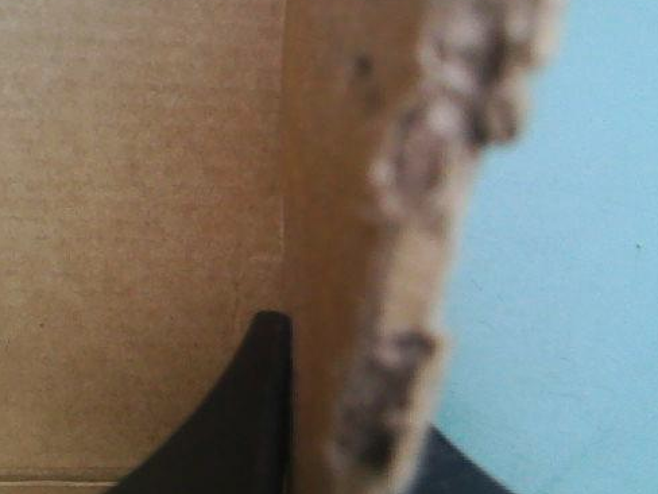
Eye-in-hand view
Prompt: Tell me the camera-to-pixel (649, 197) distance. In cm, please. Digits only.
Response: 31.8

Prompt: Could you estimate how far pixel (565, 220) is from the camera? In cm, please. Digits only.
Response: 31.8

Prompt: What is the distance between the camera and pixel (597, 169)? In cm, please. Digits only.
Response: 32.1

